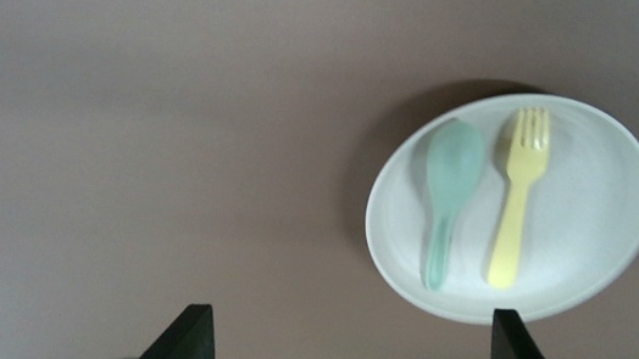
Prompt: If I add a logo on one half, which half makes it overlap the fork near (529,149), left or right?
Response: right

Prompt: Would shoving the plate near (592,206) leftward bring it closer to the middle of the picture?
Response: yes

